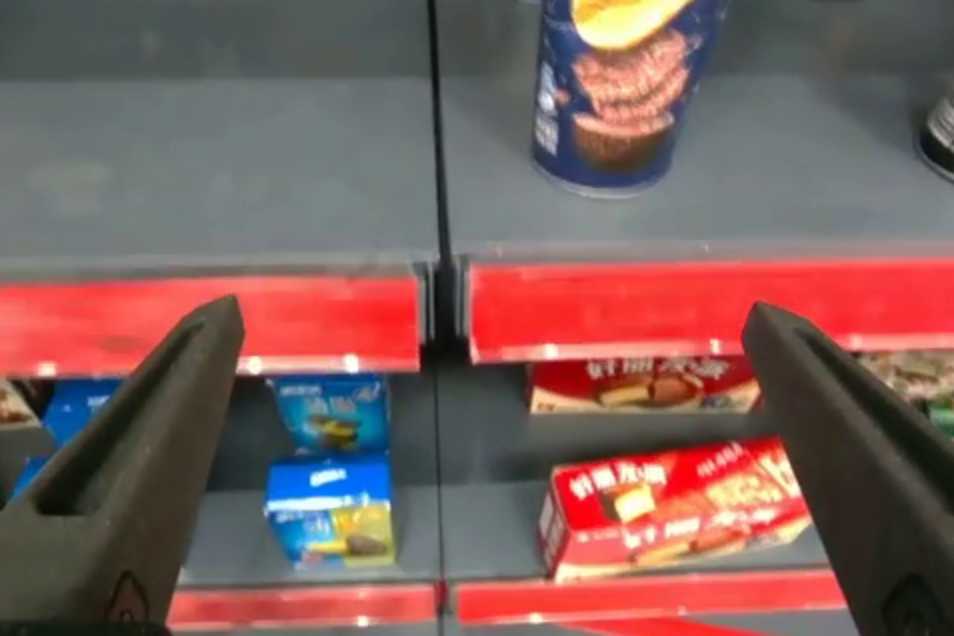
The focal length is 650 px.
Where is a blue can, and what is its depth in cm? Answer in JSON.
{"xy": [629, 31], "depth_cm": 24.2}
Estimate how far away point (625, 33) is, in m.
0.242
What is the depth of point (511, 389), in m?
0.711
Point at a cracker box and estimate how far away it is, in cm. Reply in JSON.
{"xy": [643, 511], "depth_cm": 52.3}
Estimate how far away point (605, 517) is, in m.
0.521
